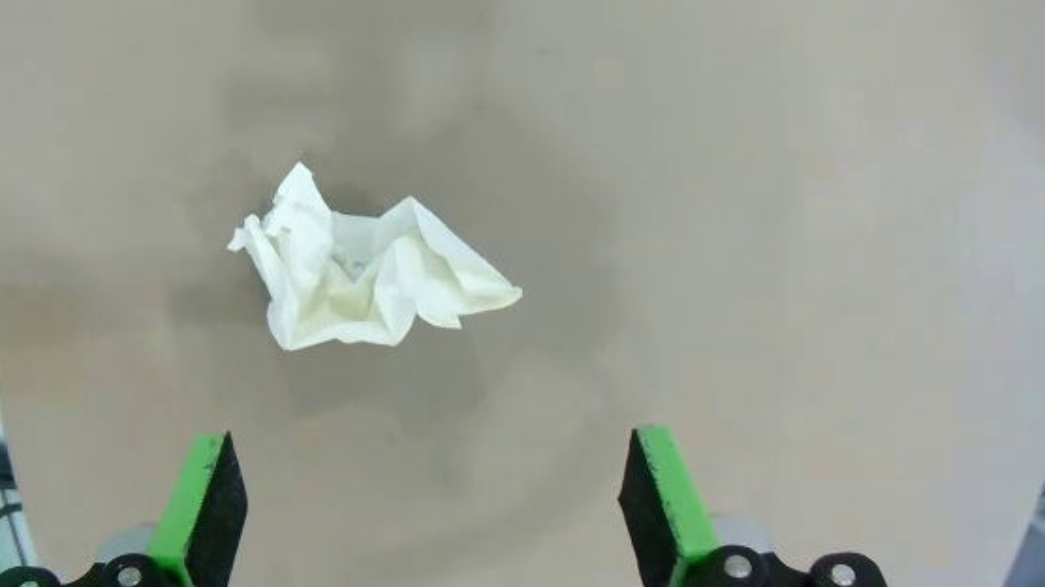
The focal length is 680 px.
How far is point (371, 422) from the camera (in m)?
0.24
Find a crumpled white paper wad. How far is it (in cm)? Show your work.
Position in the image: (367, 275)
Endpoints: (303, 349), (425, 208)
Size in pixels = √((425 − 303)² + (349 − 208)²) = 186 px
Real size ≈ 6.0 cm
Distance = focal length × real size ÷ size in pixels = 680 × 6.0 ÷ 186 = 21.9 cm
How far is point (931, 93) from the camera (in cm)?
24.4
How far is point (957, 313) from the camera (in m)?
0.27
